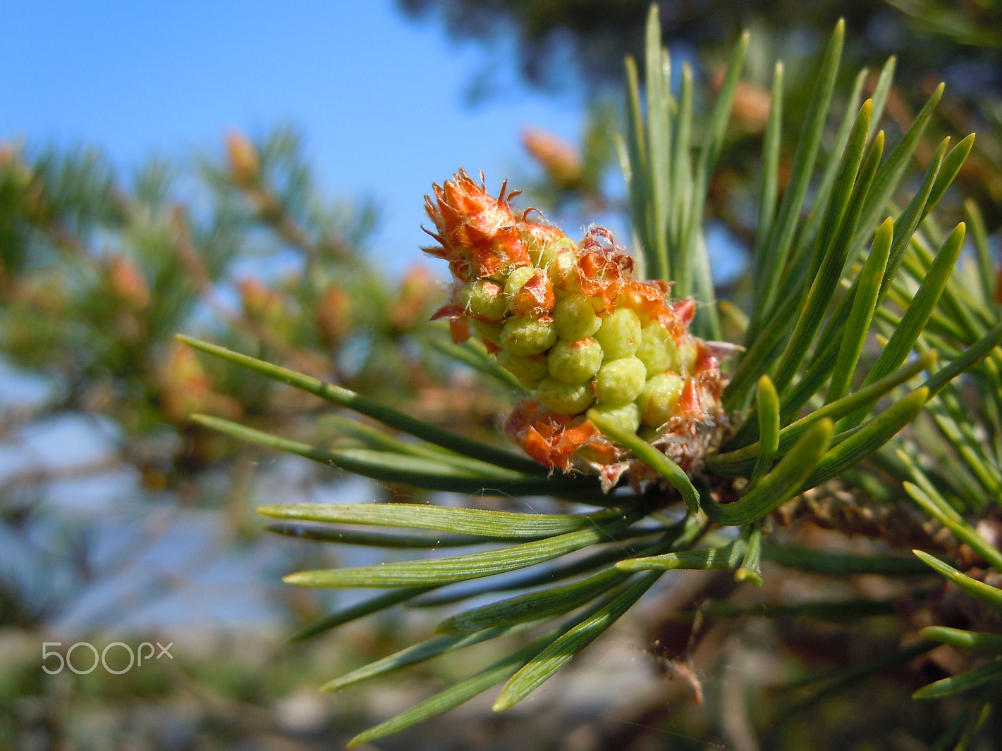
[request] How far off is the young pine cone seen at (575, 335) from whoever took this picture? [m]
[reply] 0.06 metres
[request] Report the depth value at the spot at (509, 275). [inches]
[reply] 2 inches
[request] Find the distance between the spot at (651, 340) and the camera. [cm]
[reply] 6 centimetres
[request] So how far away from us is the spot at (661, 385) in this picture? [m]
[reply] 0.06 metres
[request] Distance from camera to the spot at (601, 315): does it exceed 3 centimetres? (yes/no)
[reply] yes
